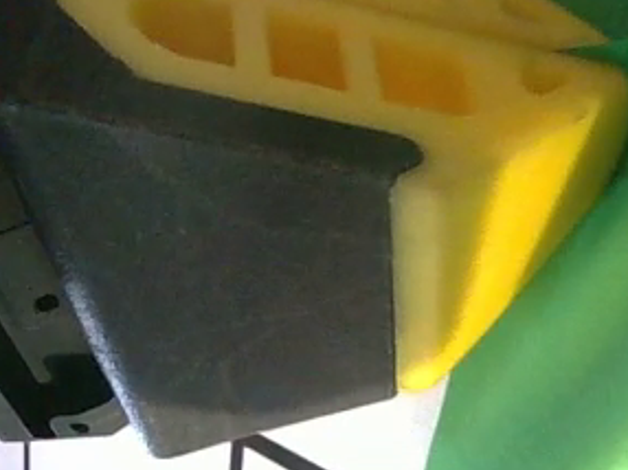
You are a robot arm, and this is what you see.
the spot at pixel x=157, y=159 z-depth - 71 millimetres
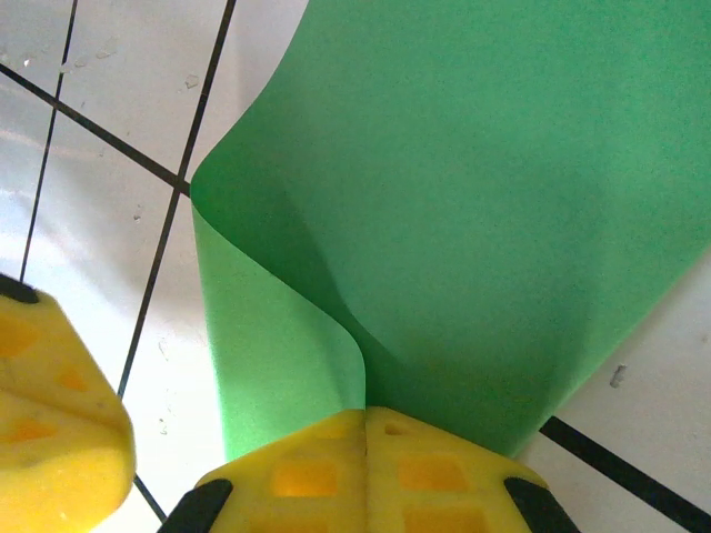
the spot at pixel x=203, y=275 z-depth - 129 millimetres
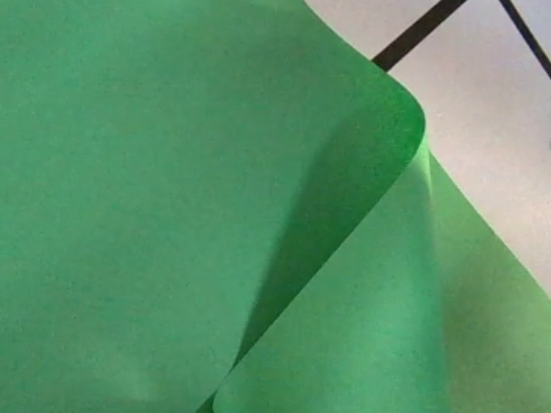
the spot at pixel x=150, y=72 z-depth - 104 millimetres
